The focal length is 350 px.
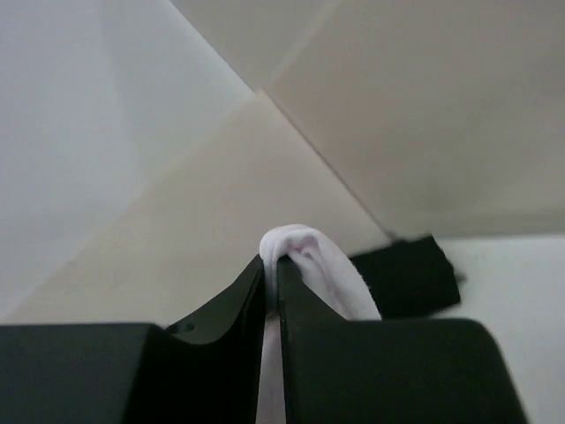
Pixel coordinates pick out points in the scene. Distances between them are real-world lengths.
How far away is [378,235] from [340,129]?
375 mm

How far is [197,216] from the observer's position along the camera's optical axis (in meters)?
0.83

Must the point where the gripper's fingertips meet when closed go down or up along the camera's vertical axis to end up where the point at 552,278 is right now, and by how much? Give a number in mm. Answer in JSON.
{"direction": "down", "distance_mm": 83}

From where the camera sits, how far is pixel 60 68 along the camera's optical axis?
0.75 metres

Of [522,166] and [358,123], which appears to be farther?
[358,123]

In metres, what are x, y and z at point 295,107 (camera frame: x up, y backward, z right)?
(0.275, -0.886, 0.029)

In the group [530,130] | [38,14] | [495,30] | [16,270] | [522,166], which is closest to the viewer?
[495,30]

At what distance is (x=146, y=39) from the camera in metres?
0.84

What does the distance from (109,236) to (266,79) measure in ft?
1.75

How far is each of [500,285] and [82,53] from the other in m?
0.98

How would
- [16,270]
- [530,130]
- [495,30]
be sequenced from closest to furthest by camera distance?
[495,30]
[530,130]
[16,270]

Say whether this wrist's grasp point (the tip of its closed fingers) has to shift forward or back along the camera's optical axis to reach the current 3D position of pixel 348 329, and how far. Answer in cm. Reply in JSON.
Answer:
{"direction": "back", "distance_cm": 11.6}

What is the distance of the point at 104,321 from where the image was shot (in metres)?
0.71

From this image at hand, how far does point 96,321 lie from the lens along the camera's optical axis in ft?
2.31

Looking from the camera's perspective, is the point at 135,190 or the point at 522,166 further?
the point at 135,190

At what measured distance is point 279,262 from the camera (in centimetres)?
13.0

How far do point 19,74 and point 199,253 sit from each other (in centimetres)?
52.9

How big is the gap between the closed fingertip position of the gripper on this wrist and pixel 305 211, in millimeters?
806

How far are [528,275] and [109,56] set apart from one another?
96.9 cm

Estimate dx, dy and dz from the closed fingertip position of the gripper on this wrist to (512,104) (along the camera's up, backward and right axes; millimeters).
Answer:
(182, -356, 341)

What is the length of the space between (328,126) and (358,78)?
0.609ft

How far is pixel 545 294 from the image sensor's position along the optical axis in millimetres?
540

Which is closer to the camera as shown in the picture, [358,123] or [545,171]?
[545,171]

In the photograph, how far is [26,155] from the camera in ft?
2.28

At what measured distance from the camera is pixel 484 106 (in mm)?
537

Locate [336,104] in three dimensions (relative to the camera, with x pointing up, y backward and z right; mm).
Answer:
(245, -771, 117)

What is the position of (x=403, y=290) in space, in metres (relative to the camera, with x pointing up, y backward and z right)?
(-0.148, -0.684, 0.235)
